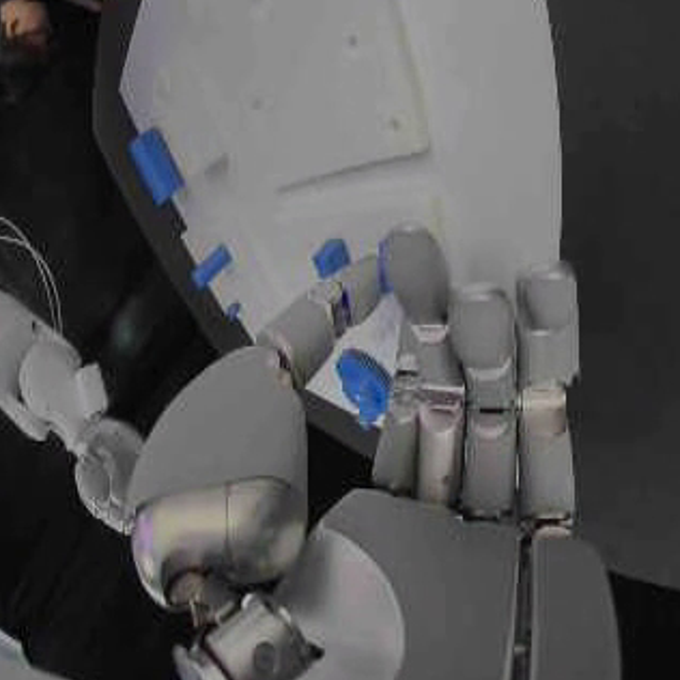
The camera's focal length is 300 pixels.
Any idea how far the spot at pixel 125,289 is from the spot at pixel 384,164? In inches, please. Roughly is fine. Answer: about 32 inches
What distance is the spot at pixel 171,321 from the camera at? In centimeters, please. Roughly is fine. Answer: about 79 centimeters
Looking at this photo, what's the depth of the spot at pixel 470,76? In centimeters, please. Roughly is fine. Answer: about 8 centimeters
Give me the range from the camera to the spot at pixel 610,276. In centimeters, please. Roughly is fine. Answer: about 9 centimeters
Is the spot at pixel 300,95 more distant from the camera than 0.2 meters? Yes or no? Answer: no
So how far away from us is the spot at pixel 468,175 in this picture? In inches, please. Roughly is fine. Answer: about 4 inches
